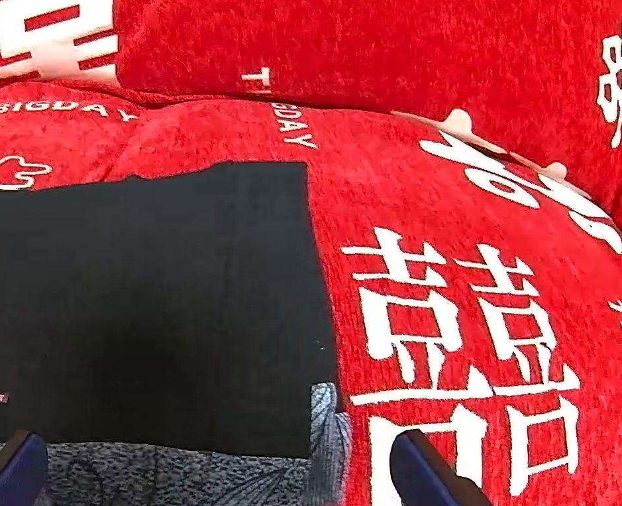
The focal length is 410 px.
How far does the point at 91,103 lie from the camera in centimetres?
43.6

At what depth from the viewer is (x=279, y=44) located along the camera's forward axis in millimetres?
429

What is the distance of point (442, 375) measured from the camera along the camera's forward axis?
0.817 feet

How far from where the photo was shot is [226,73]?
0.46 meters

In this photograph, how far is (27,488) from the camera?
7.2cm

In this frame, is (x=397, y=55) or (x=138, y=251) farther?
(x=397, y=55)

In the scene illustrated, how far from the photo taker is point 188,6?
0.40 meters

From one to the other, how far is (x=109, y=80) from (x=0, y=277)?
0.39 m

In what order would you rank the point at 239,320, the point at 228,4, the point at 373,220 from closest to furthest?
the point at 239,320 < the point at 373,220 < the point at 228,4

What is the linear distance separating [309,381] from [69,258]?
134mm

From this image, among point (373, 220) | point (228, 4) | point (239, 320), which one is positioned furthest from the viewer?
point (228, 4)

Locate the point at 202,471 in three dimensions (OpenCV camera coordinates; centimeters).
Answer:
(-3.9, 8.3, 13.5)

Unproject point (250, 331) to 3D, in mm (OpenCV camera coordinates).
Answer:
(-26, 34, 173)

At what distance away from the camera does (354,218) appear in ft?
1.10

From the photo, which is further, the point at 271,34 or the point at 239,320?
the point at 271,34

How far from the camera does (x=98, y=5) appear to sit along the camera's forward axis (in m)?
0.39

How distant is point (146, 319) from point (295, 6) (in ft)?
1.28

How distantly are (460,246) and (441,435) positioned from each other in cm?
17.5

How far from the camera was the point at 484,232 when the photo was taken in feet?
1.23

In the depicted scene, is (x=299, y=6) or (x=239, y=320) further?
(x=299, y=6)

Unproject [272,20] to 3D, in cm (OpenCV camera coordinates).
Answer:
(-2.8, -26.5, 41.1)

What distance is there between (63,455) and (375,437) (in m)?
0.17

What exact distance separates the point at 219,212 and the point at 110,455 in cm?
12.7
